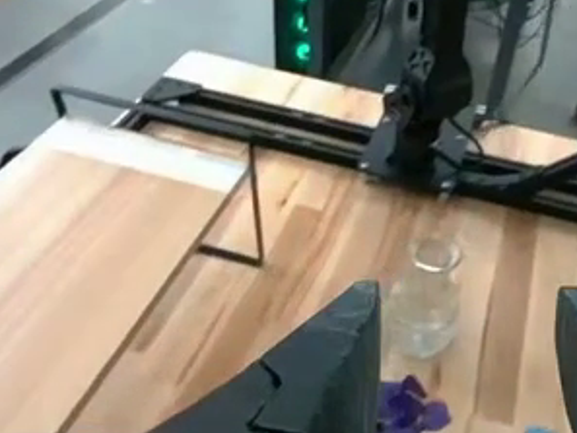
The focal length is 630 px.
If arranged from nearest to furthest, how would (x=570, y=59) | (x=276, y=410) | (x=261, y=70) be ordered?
1. (x=276, y=410)
2. (x=261, y=70)
3. (x=570, y=59)

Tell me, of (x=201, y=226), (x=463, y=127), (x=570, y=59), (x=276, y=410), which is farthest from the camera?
(x=570, y=59)

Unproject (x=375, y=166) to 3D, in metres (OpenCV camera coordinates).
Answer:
(0.113, -0.064, 0.799)

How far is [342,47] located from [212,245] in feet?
5.291

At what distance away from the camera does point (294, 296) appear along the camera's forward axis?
685 mm

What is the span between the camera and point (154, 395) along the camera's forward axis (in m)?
0.608

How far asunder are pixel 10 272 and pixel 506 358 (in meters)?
0.446

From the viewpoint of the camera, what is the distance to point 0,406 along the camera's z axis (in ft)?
1.444

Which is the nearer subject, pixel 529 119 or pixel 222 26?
pixel 529 119

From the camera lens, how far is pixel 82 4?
2870 mm

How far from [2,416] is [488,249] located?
1.677 ft

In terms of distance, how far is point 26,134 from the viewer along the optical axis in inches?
88.23

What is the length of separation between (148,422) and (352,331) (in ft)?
1.787

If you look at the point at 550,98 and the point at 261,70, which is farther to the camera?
the point at 550,98

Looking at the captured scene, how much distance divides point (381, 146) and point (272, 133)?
15.0 centimetres

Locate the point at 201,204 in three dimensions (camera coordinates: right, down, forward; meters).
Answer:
(-0.072, -0.010, 0.575)

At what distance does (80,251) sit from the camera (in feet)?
1.767

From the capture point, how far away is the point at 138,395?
607 mm

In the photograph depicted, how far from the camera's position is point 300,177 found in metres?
0.822

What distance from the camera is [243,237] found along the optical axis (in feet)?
2.446

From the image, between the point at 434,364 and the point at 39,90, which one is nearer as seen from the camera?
the point at 434,364

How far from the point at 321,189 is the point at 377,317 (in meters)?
0.707

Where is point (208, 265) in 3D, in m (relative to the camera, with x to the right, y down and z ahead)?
(-0.083, 0.053, 0.721)
